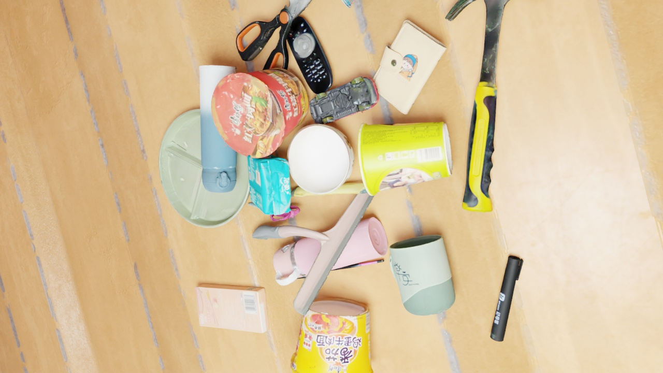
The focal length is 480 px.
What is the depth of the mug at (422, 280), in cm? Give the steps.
Opposite edges: (413, 237), (431, 314)
Real size parallel to the image plane ~ 12.3 cm
Size in pixels = sqrt((431 - 413)**2 + (314 - 237)**2) = 79 px
Distance from the camera = focal length * real size / size in pixels = 480 * 12.3 / 79 = 74.7 cm
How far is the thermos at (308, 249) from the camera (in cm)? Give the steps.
Opposite edges: (273, 266), (386, 235)
Real size parallel to the image plane ~ 19.6 cm
Size in pixels = sqrt((386 - 273)**2 + (266 - 235)**2) = 117 px
Distance from the camera = focal length * real size / size in pixels = 480 * 19.6 / 117 = 80.4 cm
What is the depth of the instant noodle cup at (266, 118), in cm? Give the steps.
Opposite edges: (211, 108), (308, 108)
Real size parallel to the image plane ~ 16.0 cm
Size in pixels = 308 - 211 = 97 px
Distance from the camera = focal length * real size / size in pixels = 480 * 16.0 / 97 = 79.2 cm
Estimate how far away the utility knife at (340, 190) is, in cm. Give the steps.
Opposite edges: (291, 191), (364, 187)
Real size parallel to the image plane ~ 12.2 cm
Size in pixels = sqrt((364 - 291)**2 + (191 - 187)**2) = 73 px
Distance from the camera = focal length * real size / size in pixels = 480 * 12.2 / 73 = 80.2 cm
